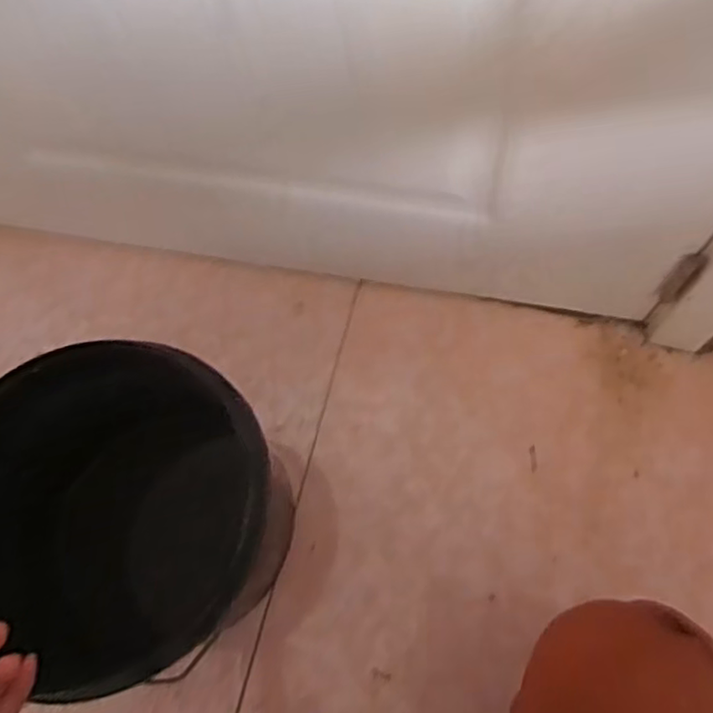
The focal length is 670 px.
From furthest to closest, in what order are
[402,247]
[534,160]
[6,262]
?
[6,262]
[402,247]
[534,160]

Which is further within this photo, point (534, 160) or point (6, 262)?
point (6, 262)

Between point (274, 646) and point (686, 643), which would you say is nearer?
point (686, 643)

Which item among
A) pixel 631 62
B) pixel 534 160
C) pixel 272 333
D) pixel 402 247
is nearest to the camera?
pixel 631 62

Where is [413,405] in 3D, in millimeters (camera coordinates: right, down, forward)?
(71, 55, 810)

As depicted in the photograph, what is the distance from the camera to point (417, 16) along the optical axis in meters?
0.420

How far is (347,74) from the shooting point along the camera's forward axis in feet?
1.575

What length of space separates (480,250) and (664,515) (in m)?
0.367

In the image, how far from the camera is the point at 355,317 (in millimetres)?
843

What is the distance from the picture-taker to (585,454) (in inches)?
30.89

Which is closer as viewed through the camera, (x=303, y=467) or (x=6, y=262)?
(x=303, y=467)

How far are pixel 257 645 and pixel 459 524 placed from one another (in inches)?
9.52

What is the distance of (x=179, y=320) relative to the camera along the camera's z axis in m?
0.891

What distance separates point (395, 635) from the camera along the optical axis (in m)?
0.739

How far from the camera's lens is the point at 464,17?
0.411 m

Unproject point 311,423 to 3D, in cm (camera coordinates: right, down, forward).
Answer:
(-4.9, 7.6, 82.3)

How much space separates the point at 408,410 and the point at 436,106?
0.397 meters

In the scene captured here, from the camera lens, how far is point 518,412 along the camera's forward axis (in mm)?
808

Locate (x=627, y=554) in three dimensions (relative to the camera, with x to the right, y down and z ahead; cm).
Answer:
(30.1, 21.6, 74.3)

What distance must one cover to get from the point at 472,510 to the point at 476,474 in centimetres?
4.0

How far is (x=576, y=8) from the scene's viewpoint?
37.7 cm

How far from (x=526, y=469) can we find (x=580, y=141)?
0.415 metres

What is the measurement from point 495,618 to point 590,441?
0.726ft
